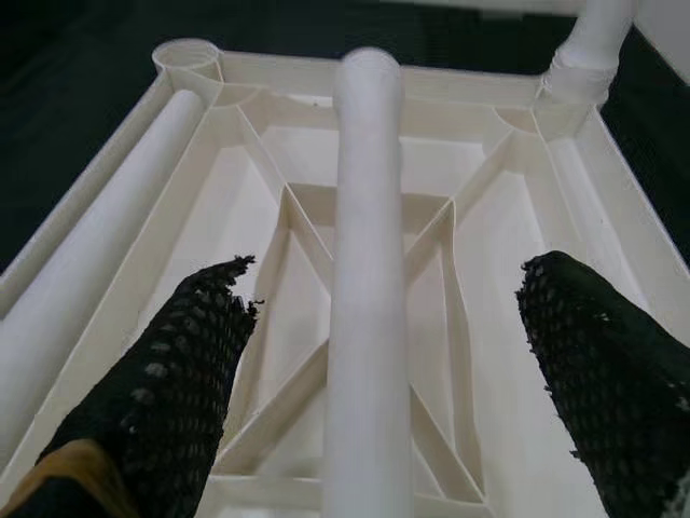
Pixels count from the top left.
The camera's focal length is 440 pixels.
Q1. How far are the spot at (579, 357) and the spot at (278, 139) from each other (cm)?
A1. Around 25.2cm, point to point.

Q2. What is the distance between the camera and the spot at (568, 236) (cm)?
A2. That's 24.1cm.

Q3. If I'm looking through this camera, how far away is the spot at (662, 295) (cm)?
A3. Looks like 20.8cm.

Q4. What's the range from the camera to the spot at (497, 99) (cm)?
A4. The camera is 31.3cm from the spot at (497, 99).

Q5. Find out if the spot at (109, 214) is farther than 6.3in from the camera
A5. Yep.

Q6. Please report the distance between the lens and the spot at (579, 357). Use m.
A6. 0.077m or so.

